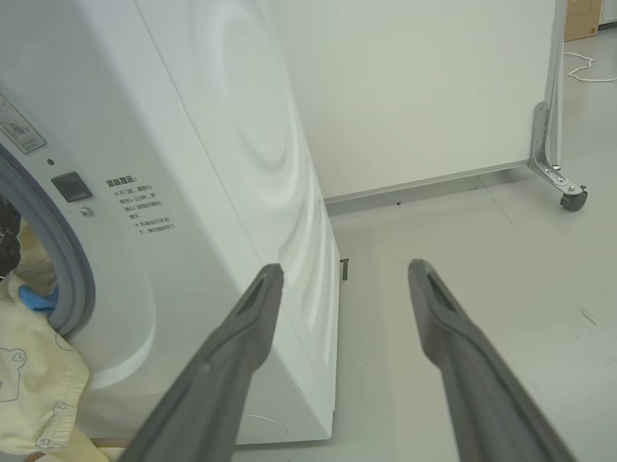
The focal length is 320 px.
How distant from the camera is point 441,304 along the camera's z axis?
0.253 ft

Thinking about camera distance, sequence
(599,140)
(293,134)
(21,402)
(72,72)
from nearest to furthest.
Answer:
(72,72) < (21,402) < (293,134) < (599,140)

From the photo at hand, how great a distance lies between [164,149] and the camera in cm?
21.5

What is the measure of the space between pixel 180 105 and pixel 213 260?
0.117 metres

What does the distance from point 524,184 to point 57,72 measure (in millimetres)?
928

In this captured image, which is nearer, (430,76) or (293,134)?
(293,134)

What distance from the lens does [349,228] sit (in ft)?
2.859

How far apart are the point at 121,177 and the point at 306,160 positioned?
1.244 feet

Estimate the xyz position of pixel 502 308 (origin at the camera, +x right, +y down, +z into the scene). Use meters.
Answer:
(0.350, 0.141, 0.537)

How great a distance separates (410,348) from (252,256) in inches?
14.50

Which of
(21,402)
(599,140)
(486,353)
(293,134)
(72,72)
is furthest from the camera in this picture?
(599,140)

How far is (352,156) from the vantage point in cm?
78.4

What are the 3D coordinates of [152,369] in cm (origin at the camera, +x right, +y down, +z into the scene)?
(-17.1, 15.2, 36.4)

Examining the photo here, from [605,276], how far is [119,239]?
74.2 centimetres

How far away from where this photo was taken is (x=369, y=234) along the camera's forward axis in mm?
822

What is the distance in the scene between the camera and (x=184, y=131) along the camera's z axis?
0.773 feet

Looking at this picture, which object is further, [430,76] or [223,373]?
[430,76]

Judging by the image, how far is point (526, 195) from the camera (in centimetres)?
74.9

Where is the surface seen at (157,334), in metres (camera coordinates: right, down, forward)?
(-0.146, 0.101, 0.324)

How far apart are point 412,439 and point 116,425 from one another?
1.380 ft

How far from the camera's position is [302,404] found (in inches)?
15.22

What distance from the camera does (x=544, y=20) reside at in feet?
1.934

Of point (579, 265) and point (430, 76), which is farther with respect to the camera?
point (430, 76)
